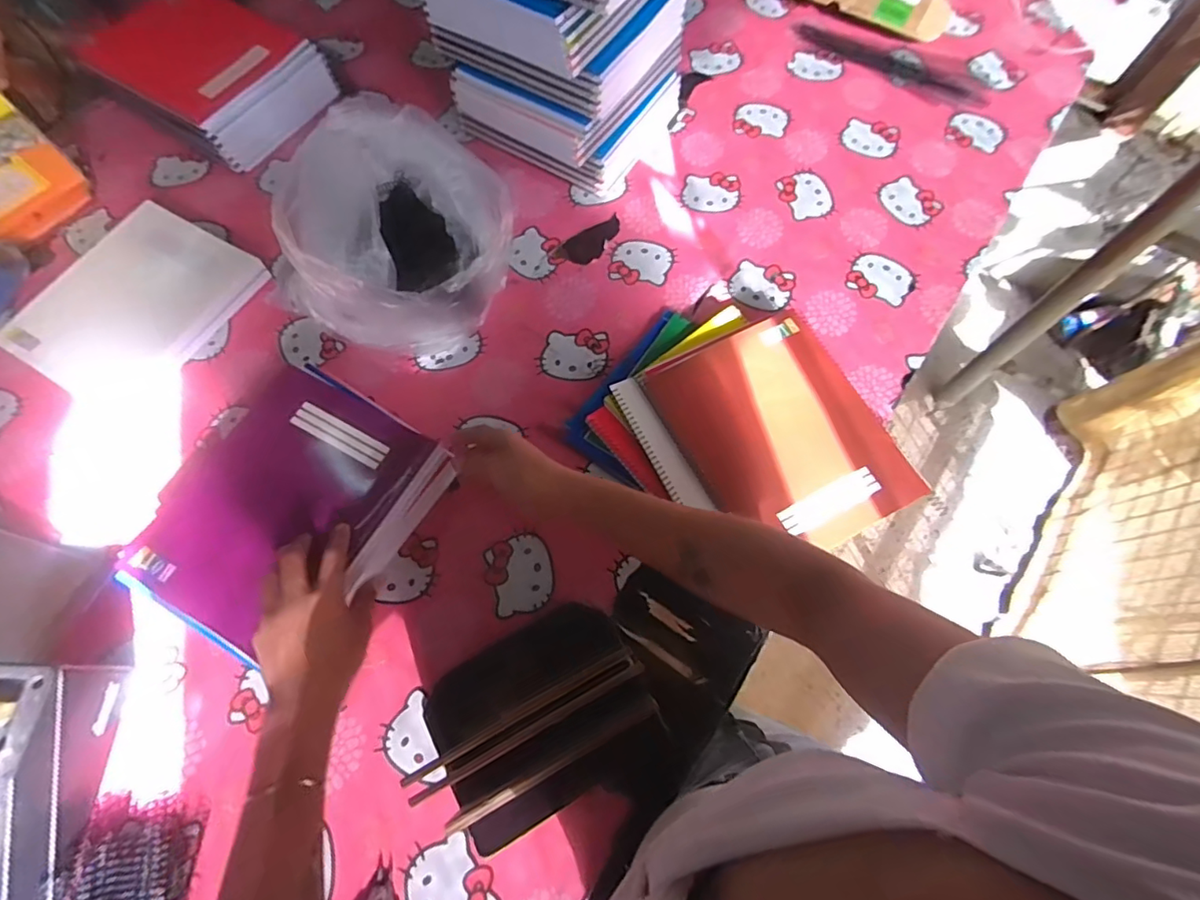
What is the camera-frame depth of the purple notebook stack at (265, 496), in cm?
58.6
